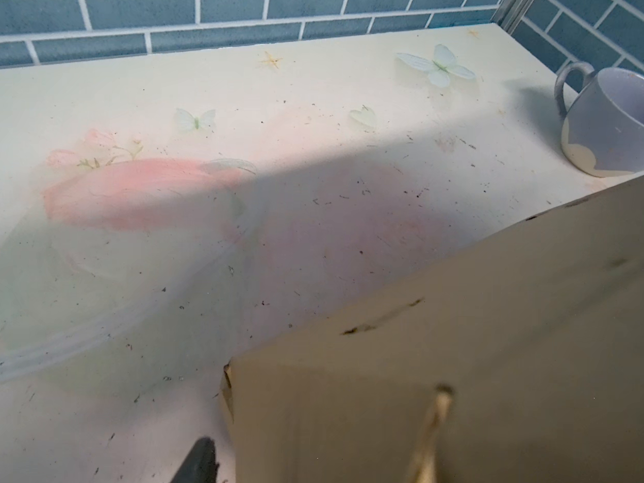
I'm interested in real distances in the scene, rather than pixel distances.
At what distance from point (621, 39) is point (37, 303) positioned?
829mm

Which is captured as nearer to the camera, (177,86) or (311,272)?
(311,272)

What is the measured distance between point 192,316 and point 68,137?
20.8 centimetres

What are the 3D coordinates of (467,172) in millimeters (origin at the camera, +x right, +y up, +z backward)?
(163, 72, -423)

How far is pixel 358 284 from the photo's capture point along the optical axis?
0.302m

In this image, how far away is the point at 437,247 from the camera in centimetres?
35.0

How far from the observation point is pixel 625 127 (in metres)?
0.415

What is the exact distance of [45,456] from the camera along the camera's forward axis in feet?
0.593

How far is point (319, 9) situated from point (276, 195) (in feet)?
1.063

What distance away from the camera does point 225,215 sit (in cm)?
30.2

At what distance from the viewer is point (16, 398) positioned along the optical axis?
191mm

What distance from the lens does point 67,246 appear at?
248mm

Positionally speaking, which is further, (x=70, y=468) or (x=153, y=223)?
(x=153, y=223)

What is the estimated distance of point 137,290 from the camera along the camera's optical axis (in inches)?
9.68

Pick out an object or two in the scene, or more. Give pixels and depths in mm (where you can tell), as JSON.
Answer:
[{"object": "cardboard", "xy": [549, 341]}, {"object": "lilac cup", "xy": [624, 127], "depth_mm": 416}]

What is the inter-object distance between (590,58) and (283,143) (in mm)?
582

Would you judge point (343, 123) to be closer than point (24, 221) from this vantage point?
No

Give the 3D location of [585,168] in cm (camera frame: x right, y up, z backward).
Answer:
(32.1, 8.3, -47.6)
